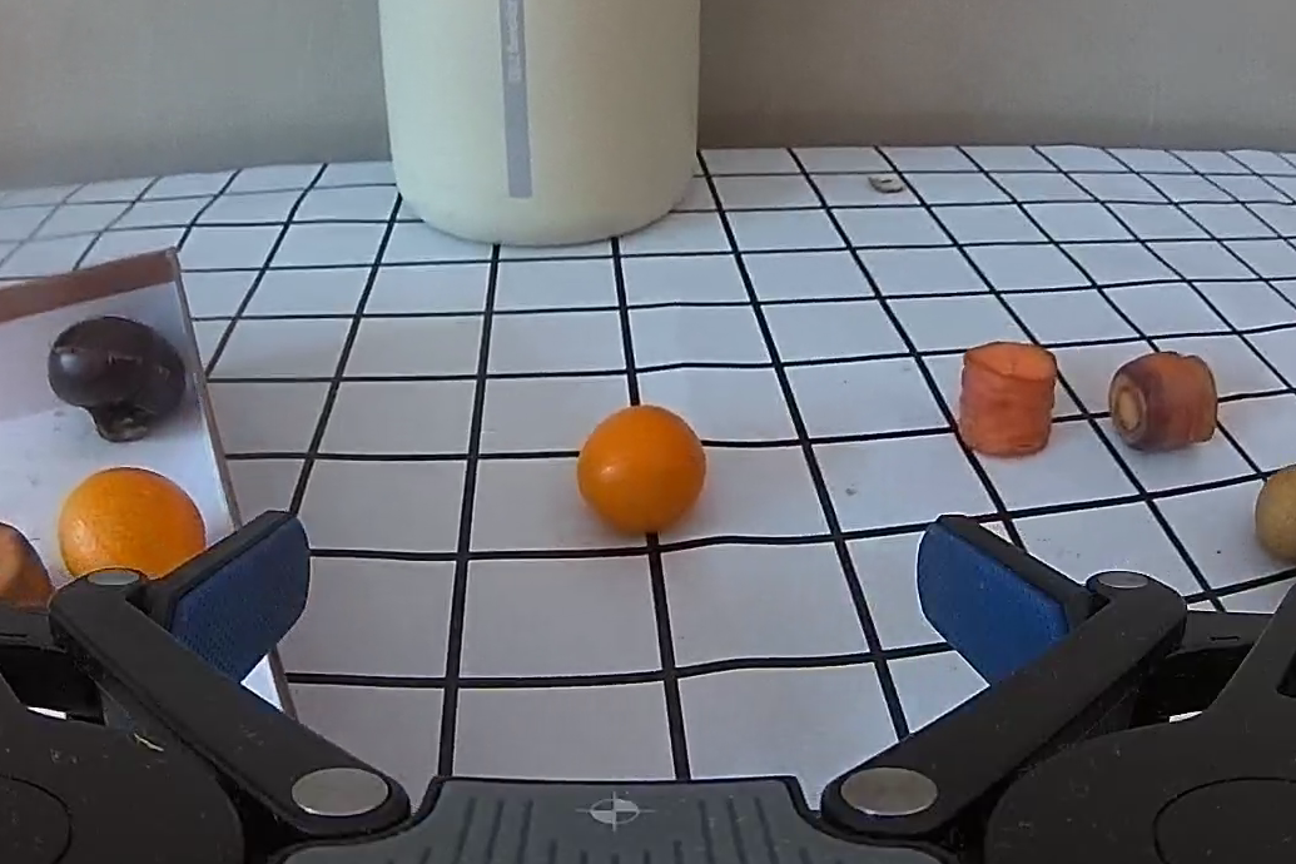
[request] Nudging the dark fruit at (119, 362) so it sits further from the image's vertical centre line means moving it which way, right or left?
Options: right | left
[reply] left
[request] Turn this picture upside down. Is the dark fruit at (119, 362) then on the right or left of the small orange at (642, 468)?
Options: left | right
[reply] right
